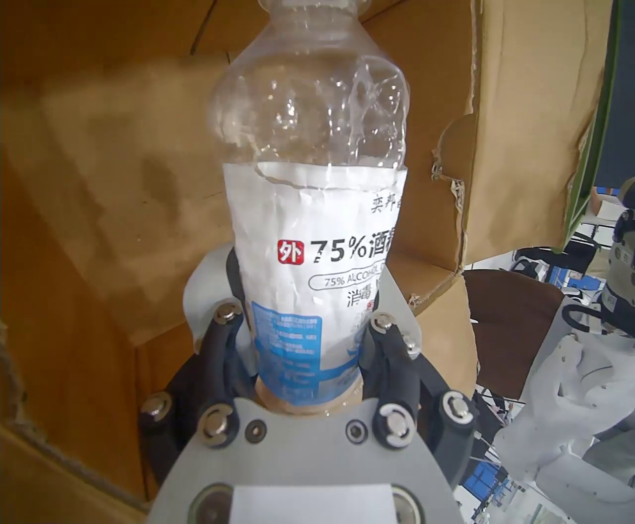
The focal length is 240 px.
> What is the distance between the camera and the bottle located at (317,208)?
6.5 centimetres.
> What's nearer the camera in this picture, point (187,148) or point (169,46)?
Point (169,46).
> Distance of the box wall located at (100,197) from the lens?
17.8 centimetres.
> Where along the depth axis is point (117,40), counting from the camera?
13.0 centimetres.
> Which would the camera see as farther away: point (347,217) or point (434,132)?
Point (434,132).
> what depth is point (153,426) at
6.2 centimetres.
